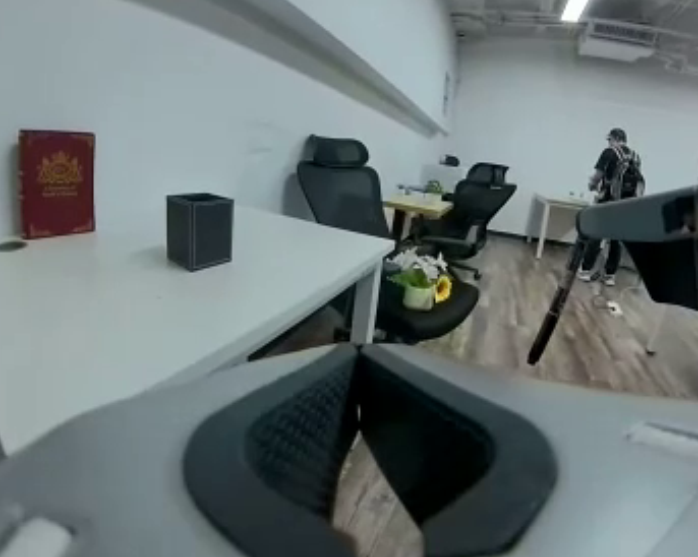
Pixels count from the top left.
Q: Give me the direct distance from the spot at (147, 338) to the white desk near (92, 310). Measure in mm. Return JSON.
A: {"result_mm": 106}
Q: Tell me the distance between the camera and the white desk near (92, 310). Measure in mm. Return JSON.
A: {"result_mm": 337}
Q: how much deeper in the frame is the spot at (342, 216) than the pen holder near (198, 230)
Measure in mm. Return JSON.
A: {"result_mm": 912}
Q: Does the camera see the spot at (306, 90) from a shorter distance than the spot at (412, 64)? Return JSON.
A: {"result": true}
Q: Depth of the spot at (147, 338) from the viewer (mm)? Return JSON.
A: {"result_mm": 316}
